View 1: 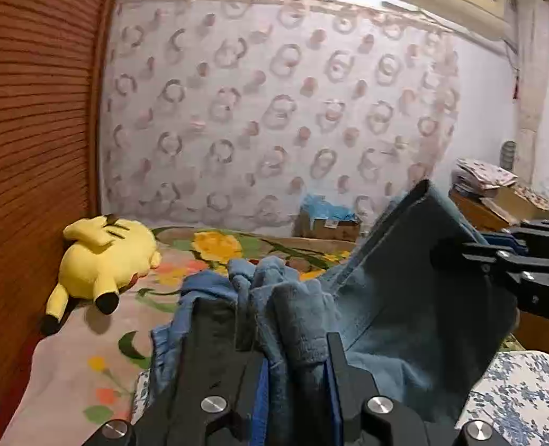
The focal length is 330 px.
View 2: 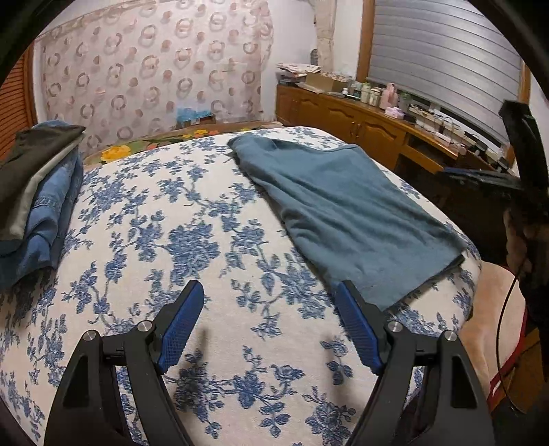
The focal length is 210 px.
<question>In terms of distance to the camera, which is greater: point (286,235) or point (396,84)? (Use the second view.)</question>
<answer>point (396,84)</answer>
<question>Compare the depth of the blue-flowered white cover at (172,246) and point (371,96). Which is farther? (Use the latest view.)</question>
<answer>point (371,96)</answer>
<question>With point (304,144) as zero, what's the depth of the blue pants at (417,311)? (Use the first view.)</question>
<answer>about -1.726m</answer>
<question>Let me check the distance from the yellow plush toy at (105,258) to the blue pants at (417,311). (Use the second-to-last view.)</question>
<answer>about 0.755m</answer>
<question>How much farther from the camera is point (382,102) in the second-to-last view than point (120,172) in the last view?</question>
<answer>1.545m</answer>
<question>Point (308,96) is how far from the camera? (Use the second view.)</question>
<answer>about 1.536m</answer>
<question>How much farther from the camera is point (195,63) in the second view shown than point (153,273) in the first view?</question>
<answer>0.419m</answer>
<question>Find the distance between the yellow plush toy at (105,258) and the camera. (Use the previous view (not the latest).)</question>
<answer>about 0.727m</answer>
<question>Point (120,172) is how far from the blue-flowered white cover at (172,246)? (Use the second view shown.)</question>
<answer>about 0.203m</answer>
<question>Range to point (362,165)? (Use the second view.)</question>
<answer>about 0.297m</answer>
